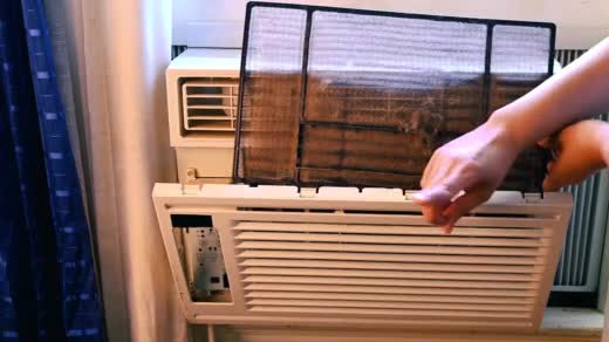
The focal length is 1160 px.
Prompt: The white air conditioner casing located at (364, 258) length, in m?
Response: 0.44m.

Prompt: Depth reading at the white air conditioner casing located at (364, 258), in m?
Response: 1.32m.

